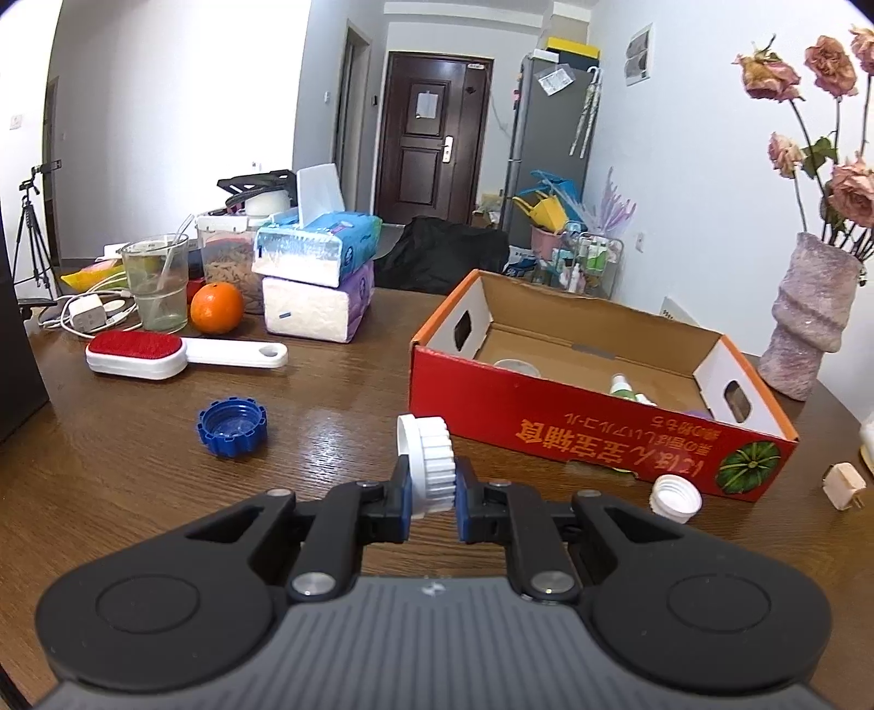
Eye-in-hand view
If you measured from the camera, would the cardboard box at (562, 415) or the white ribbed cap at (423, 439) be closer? The white ribbed cap
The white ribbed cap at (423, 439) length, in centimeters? 3.3 centimeters
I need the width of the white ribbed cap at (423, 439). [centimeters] 1.5 centimeters
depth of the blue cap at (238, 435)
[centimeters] 26.1 centimeters
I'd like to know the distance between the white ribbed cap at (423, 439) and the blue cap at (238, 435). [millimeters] 184 millimeters
